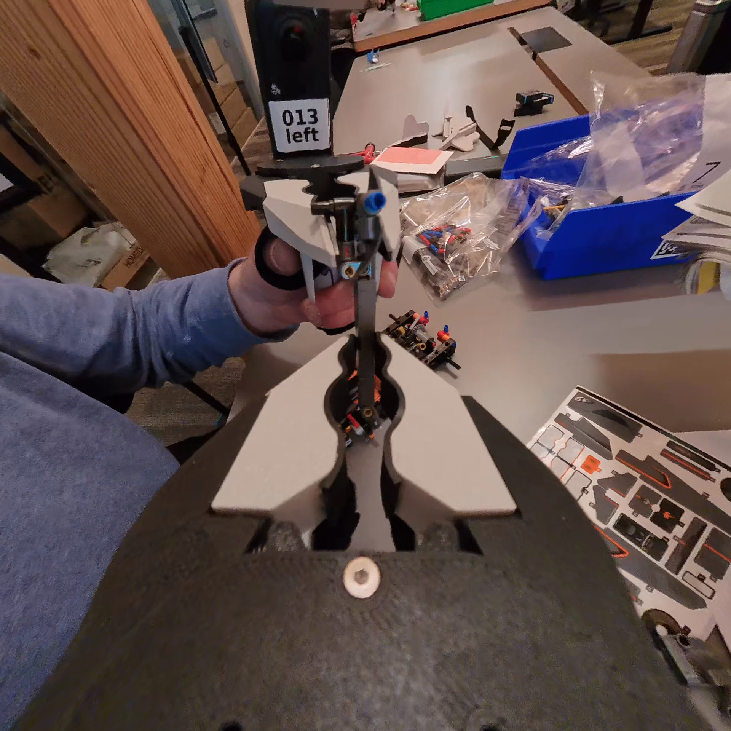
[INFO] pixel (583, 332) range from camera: 35 centimetres
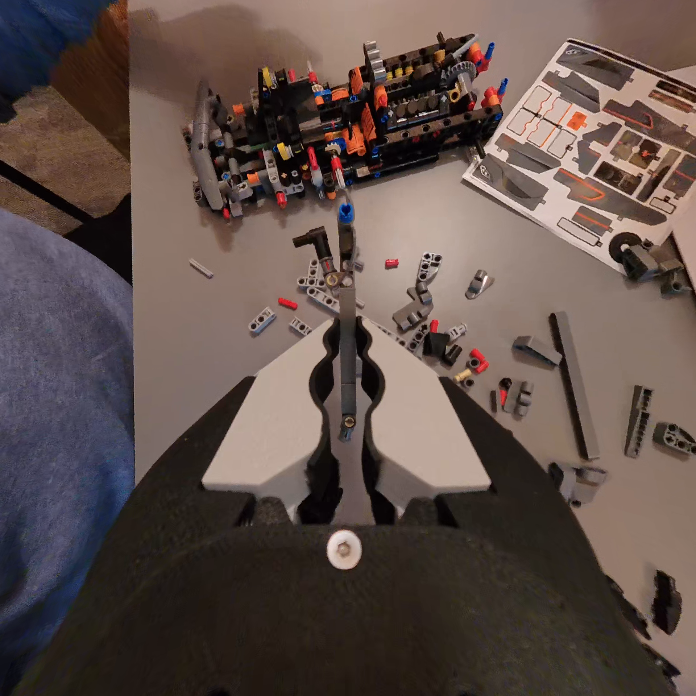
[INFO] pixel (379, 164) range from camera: 24 centimetres
